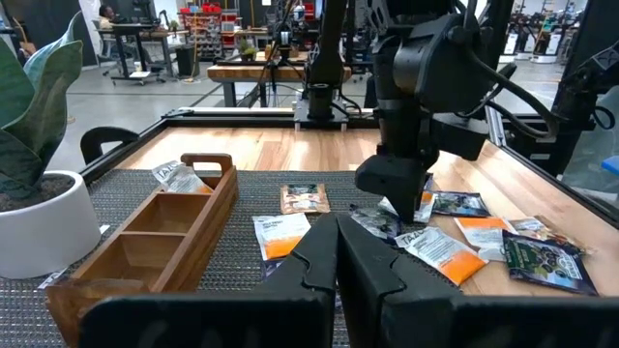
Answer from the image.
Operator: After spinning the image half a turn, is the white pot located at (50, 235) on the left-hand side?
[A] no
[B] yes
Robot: [A] no
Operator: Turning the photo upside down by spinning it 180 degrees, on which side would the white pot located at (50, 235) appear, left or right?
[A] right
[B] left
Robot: [A] right
